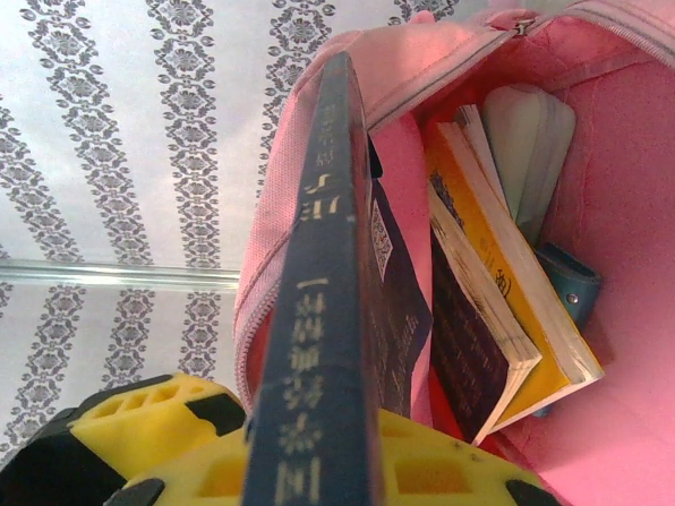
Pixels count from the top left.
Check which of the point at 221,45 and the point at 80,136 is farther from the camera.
point at 80,136

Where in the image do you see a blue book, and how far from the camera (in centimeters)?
324,271, 7.2 cm

